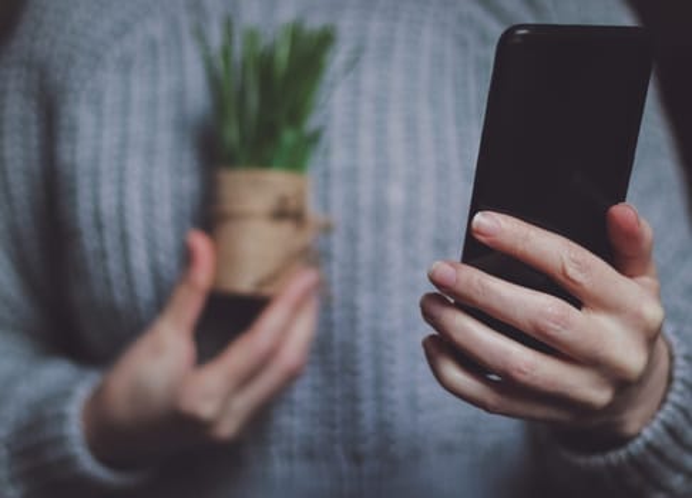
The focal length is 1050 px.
**Question:** between the black smartphone at (558, 141) and the small potted plant at (264, 151) which is further from camera
**Answer:** small potted plant

**Question:** how far is it the small potted plant at (264, 151) to the black smartphone at (558, 141)
(Unit: cm)
**Answer:** 31.4

**Question:** The mini flower pot at (261, 229) width? (Unit: cm)
**Answer:** 6.5

**Question:** Depth to the mini flower pot at (261, 229), please. (Unit: cm)
**Answer:** 66.2

